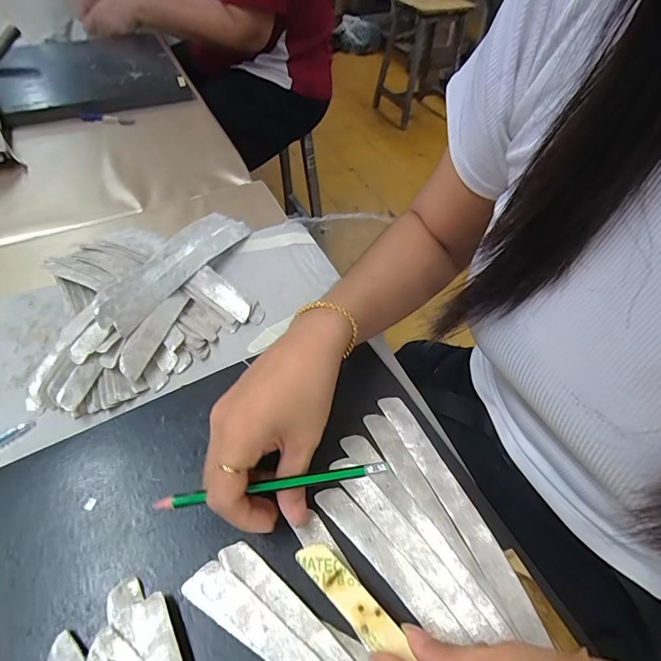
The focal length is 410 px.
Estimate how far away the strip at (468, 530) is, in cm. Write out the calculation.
Edge pixels: (391, 398), (540, 645)
Actual span across the view ≈ 20.3 cm
Span in the image = sqrt((540 - 391)^2 + (645 - 398)^2) = 288 px
Depth = focal length * actual span / span in the image = 410 * 20.3 / 288 = 28.9 cm
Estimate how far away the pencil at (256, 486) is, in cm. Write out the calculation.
Edge pixels: (154, 505), (388, 465)
Actual span across the view ≈ 14.5 cm
Span in the image = sqrt((388 - 154)^2 + (505 - 465)^2) = 237 px
Depth = focal length * actual span / span in the image = 410 * 14.5 / 237 = 25.1 cm
